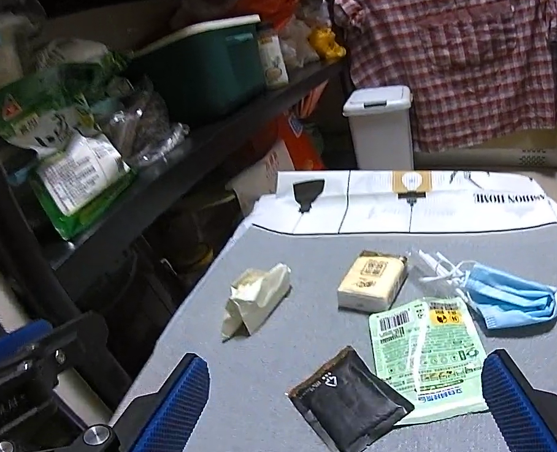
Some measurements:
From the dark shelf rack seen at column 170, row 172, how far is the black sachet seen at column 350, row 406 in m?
around 0.335 metres

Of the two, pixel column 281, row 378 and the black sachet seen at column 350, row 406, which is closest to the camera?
the black sachet seen at column 350, row 406

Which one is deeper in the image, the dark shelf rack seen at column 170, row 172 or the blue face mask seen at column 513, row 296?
the dark shelf rack

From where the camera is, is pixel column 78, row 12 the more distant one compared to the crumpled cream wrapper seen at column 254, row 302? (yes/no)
yes

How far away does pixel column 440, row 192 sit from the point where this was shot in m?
around 0.500 metres

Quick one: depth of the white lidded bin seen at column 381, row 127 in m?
around 1.027 metres

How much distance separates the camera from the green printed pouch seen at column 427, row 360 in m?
around 0.283 metres

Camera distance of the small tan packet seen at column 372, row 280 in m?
around 0.366 metres

